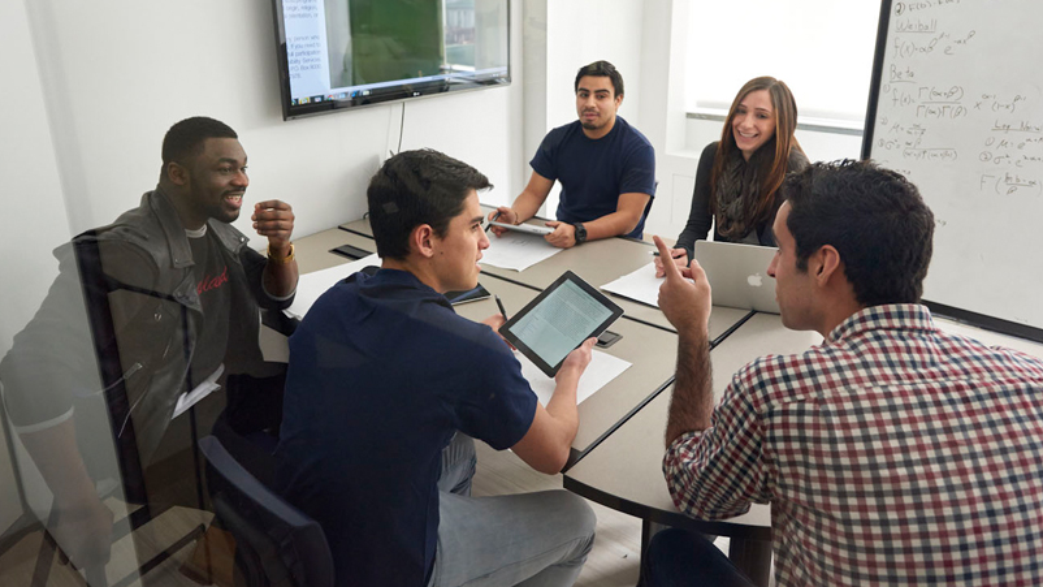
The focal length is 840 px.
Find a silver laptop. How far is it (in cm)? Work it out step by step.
Pixel: (739, 275)
Edges: (697, 241), (777, 306)
Size in pixels = sqrt((777 - 697)^2 + (306 - 241)^2) = 103 px
Physical size: about 26.0 cm
Distance = focal length * physical size / size in pixels = 840 * 26.0 / 103 = 212.0 cm
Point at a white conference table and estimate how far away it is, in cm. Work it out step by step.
Pixel: (644, 452)
Edges: (644, 540), (777, 316)
Size in pixels = sqrt((777 - 644)^2 + (540 - 316)^2) = 261 px
Physical size: about 48.4 cm
Distance = focal length * physical size / size in pixels = 840 * 48.4 / 261 = 155.8 cm
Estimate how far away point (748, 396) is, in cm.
124.6
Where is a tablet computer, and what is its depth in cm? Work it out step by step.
Pixel: (559, 322)
Edges: (515, 348), (604, 296)
Size in pixels = sqrt((604 - 515)^2 + (348 - 296)^2) = 103 px
Physical size: about 22.6 cm
Distance = focal length * physical size / size in pixels = 840 * 22.6 / 103 = 184.3 cm
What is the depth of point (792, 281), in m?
1.43
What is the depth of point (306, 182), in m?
2.58
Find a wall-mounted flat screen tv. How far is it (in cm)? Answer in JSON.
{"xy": [384, 1], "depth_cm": 286.1}
